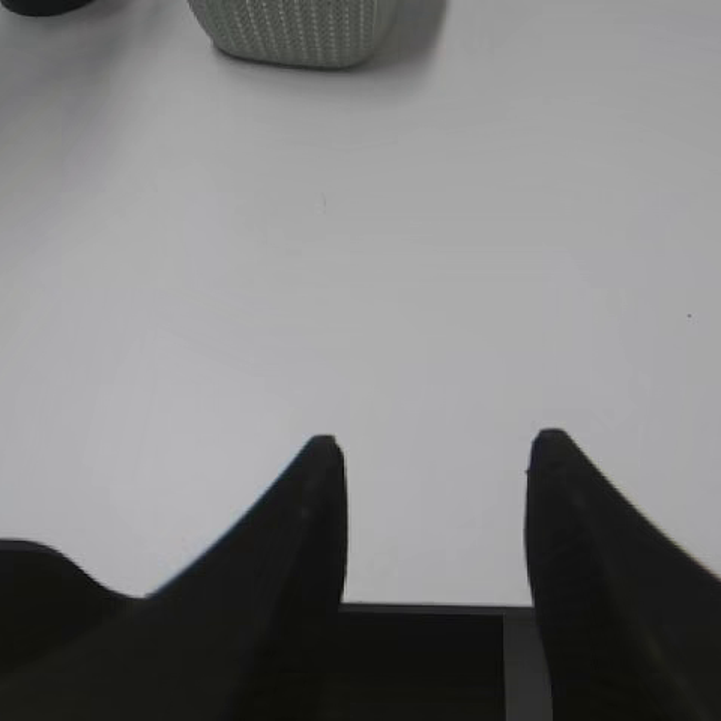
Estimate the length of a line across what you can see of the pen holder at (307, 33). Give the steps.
Physical span: about 11.9 cm
Edge pixels: (208, 34), (385, 34)
Span in pixels = 385 - 208 = 177 px
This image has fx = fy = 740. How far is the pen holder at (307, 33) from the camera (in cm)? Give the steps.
Distance from the camera = focal length * physical span / span in pixels = 740 * 11.9 / 177 = 49.8 cm
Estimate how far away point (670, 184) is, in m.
0.470
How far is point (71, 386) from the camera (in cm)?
37.1
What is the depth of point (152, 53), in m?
0.516
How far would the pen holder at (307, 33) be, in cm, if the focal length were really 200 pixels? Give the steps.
Distance from the camera = focal length * physical span / span in pixels = 200 * 11.9 / 177 = 13.4 cm
